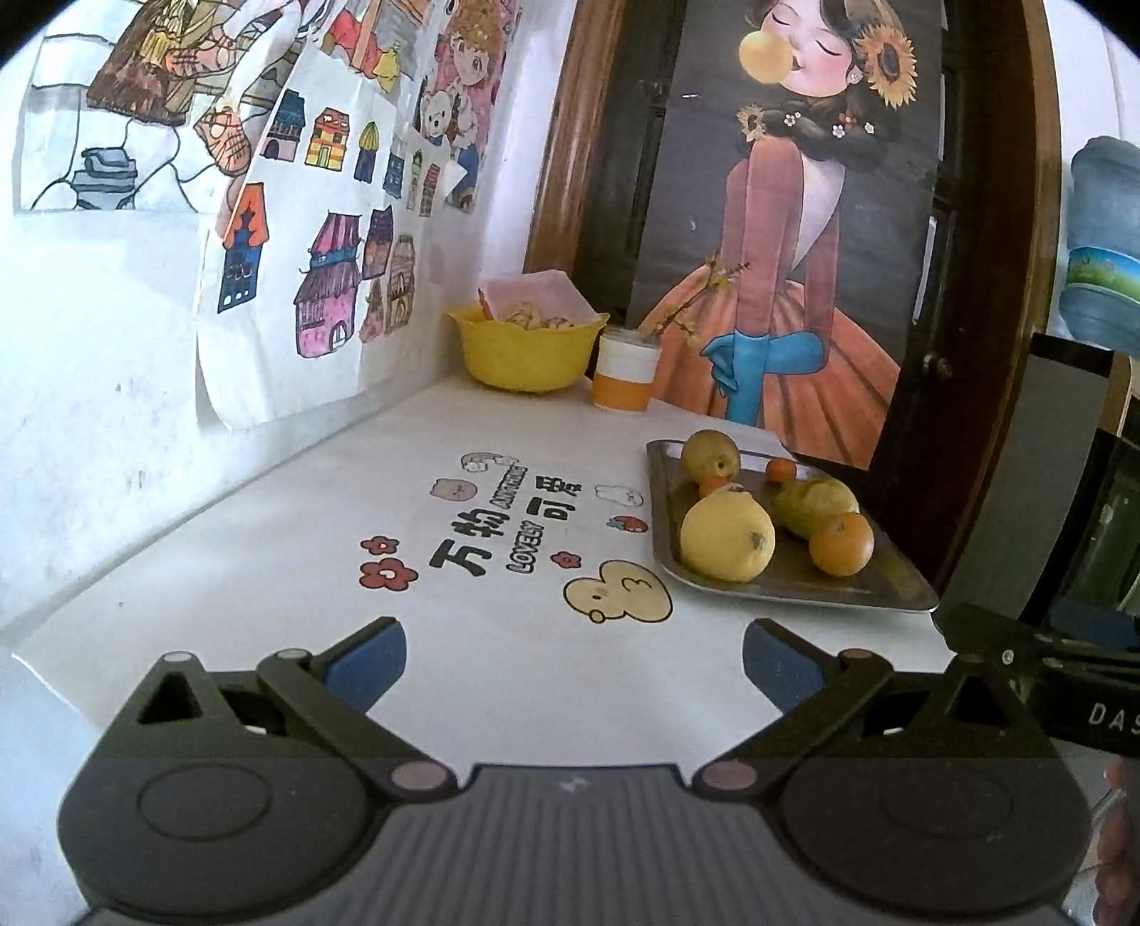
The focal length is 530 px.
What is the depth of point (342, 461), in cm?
37.6
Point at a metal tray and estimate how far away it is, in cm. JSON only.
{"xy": [888, 583], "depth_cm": 33.3}
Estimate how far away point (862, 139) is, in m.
0.772
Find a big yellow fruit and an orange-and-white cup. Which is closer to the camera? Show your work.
Big yellow fruit: at (726, 532), depth ≈ 28.1 cm
Orange-and-white cup: at (627, 355), depth ≈ 64.4 cm
Comparison: 28.1 < 64.4
Closer to the camera: big yellow fruit
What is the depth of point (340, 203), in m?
0.315
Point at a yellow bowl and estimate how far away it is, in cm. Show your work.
Location: (504, 355)
Opposite edges: (462, 345), (590, 355)
Size in the image = √((590 − 462)² + (355 − 345)²) = 128 px
Physical size ≈ 16.4 cm
Depth = focal length × physical size ÷ size in the image = 530 × 16.4 ÷ 128 = 67.9 cm
